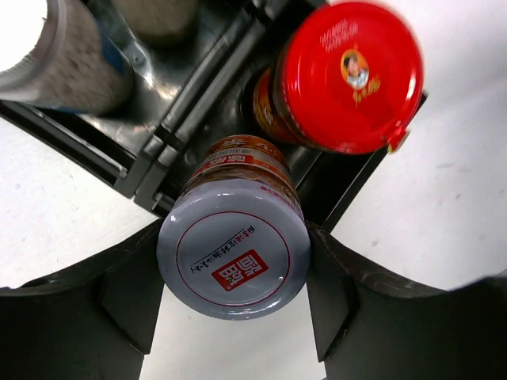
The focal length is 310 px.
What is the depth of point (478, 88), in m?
0.30
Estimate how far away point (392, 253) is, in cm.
30.6
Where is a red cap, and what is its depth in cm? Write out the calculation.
Pixel: (352, 79)
Edge pixels: (283, 77), (422, 77)
Size in the image = 422 - 283 = 139 px
Real size ~ 5.5 cm
Depth = focal length * real size / size in the image = 310 * 5.5 / 139 = 12.3 cm
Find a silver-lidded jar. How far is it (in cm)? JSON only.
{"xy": [60, 63], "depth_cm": 12.4}
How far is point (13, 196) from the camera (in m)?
0.24
